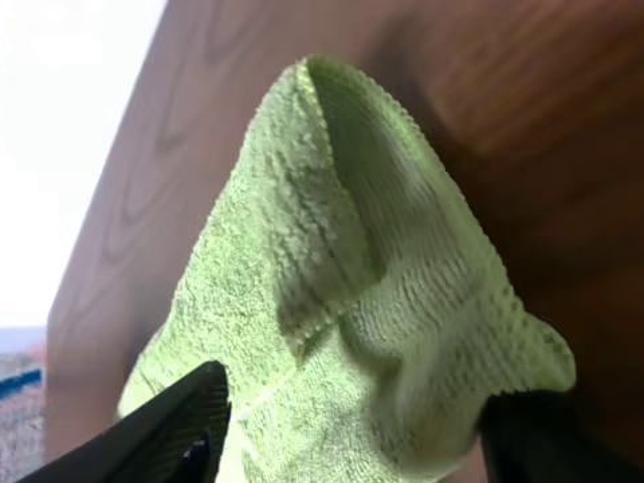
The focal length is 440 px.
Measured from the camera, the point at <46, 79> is 15.9 inches away.
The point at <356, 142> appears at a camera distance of 4.0 inches.
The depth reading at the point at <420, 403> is 3.6 inches.
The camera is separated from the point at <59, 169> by 20.2 inches.
